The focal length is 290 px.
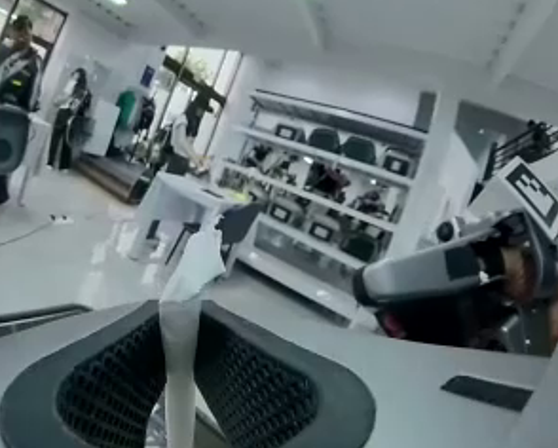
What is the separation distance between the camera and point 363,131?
2944 mm

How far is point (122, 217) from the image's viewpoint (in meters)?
2.764

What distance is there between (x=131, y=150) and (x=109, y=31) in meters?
2.302

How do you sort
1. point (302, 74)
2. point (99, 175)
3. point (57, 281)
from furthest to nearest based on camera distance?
point (302, 74)
point (99, 175)
point (57, 281)

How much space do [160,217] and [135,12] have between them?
11.981ft

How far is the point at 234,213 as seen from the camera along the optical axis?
7.249 ft

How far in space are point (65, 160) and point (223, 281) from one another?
2847mm

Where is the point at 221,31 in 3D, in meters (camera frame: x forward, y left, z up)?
(3.560, 0.678, 2.786)

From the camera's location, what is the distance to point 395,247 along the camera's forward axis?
9.741ft

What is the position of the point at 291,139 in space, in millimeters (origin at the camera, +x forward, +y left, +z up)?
(2980, -153, 861)

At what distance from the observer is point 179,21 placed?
123.46 inches

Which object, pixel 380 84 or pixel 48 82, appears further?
pixel 380 84

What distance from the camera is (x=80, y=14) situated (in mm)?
3094

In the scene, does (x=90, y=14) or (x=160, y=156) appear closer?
(x=160, y=156)

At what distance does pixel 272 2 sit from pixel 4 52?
8.922ft

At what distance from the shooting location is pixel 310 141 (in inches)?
115.66

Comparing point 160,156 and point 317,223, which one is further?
point 317,223

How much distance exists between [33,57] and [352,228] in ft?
10.065

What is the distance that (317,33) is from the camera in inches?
110.31

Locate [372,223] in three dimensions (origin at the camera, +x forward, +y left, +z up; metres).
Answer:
(2.712, -0.836, -0.004)

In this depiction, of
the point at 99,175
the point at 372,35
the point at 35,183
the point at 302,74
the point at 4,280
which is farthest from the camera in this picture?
the point at 302,74

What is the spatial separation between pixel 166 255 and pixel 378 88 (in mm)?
6590

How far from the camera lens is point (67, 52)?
10.473ft
